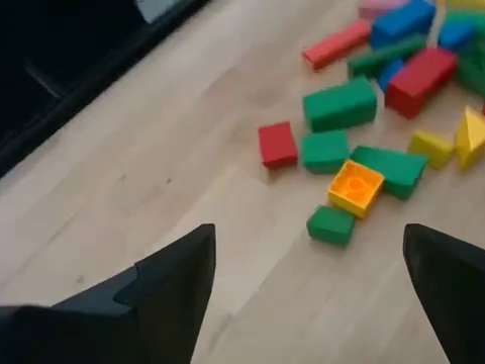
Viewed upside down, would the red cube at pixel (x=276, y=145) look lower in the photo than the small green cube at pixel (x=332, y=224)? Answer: Yes.
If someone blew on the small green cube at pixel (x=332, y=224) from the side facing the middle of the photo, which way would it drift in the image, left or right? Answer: Right.
